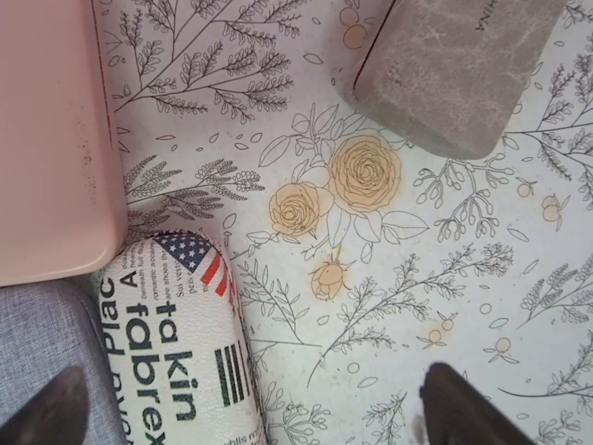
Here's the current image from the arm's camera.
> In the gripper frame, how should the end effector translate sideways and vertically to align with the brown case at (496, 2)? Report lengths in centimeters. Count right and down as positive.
[9.7, -7.9]
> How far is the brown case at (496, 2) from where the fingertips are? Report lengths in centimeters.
16.4
